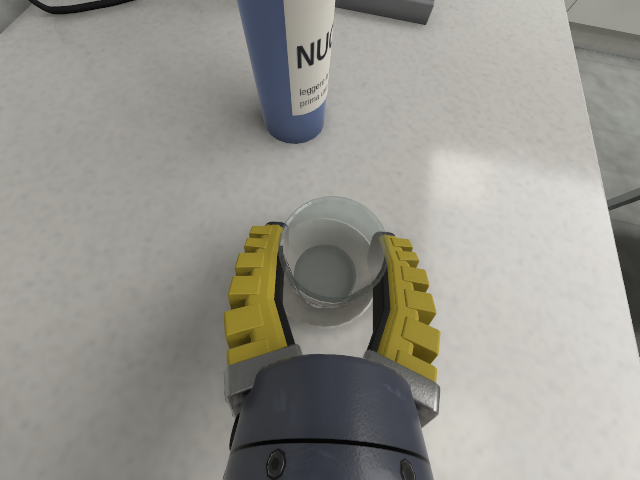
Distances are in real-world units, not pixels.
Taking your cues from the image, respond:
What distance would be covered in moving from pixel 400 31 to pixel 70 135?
35.7 centimetres

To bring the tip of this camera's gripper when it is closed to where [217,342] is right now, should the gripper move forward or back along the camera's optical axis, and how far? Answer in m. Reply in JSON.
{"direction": "forward", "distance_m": 0.035}

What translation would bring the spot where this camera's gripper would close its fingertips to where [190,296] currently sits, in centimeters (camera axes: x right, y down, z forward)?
(-9.8, 3.1, 4.3)

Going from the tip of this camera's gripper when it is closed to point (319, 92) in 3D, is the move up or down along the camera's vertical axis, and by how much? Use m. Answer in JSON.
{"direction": "up", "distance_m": 0.121}

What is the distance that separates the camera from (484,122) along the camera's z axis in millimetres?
232

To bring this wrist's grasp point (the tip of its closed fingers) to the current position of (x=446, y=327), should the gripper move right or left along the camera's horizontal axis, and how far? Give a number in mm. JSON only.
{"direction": "right", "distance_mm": 87}

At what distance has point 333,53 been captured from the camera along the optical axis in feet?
0.83

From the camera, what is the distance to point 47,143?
0.656 ft

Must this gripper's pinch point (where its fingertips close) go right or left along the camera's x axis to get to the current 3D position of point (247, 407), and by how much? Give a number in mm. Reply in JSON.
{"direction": "left", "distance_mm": 23}

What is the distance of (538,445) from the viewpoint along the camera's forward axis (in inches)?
5.78

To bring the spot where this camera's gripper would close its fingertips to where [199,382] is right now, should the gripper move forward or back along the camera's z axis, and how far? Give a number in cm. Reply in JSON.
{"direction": "forward", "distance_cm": 2.7}

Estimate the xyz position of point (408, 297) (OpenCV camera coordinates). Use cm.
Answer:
(3.5, 2.3, 9.1)

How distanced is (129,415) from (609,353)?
32.9 cm

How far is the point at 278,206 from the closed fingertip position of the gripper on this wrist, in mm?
88

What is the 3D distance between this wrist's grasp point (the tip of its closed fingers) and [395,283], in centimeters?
3.8

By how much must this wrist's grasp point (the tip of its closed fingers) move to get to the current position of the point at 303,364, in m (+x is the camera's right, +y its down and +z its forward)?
(-0.009, 0.020, -0.066)

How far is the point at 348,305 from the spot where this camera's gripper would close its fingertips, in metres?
0.05

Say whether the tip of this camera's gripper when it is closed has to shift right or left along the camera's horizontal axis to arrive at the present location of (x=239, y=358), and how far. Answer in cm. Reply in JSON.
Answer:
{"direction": "left", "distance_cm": 2.9}

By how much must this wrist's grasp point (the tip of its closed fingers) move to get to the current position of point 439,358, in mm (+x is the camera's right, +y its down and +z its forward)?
(78, 73, 38)

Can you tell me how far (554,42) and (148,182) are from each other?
0.47 meters
